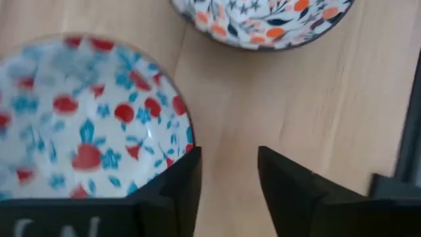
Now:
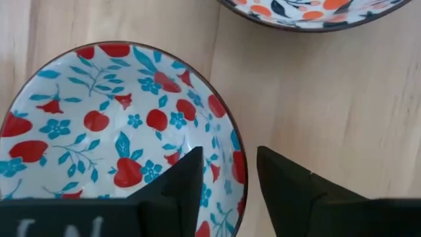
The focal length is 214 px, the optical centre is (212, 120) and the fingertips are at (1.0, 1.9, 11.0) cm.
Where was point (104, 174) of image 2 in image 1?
[63, 156]
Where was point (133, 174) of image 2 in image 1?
[92, 159]
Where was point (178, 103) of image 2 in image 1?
[147, 100]
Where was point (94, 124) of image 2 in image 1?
[62, 108]
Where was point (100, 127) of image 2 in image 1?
[68, 112]
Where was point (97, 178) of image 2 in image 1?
[55, 159]
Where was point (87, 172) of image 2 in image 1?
[44, 152]
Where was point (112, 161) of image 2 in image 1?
[73, 145]
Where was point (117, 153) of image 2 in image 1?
[80, 138]
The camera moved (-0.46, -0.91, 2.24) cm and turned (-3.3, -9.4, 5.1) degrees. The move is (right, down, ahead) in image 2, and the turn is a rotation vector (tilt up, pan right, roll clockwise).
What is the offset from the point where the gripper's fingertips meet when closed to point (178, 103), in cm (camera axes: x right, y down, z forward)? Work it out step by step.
Match in image 1: (147, 100)
Lens distortion: small
Without the rotation = (147, 100) rotated by (3.3, 9.4, -5.1) degrees = (182, 93)
Disparity in y = 93 - 103 = -10 px
Pixels from centre = 93 - 120 = -27 px
Depth = (focal length * move down - pixels from centre * move ahead) / disparity = (214 * (-0.91) - (-27) * 2.24) / (-10) = (-194.74 - (-60.48)) / (-10) = -134.26 / (-10) = 13.4 cm
Right of the camera = (x - centre x) * depth / focal length = (178 - 212) * 13.4 / 214 = -2.1 cm
Down from the camera = (y - centre y) * depth / focal length = (103 - 120) * 13.4 / 214 = -1.1 cm
From the fingertips = (right, down, depth) - fingertips = (-2.1, -1.1, 13.4) - (1.0, 1.9, 11.0) = (-3.1, -3.0, 2.4) cm
Would closing now pinch that exact spot? no
